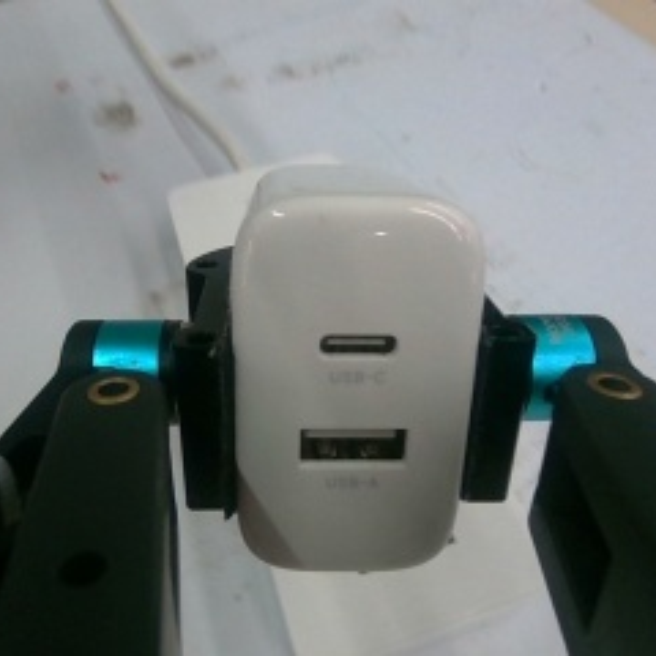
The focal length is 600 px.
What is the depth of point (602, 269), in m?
0.289
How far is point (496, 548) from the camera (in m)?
0.192
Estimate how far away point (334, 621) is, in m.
0.180
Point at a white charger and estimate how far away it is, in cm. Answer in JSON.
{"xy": [356, 282], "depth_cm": 8.0}
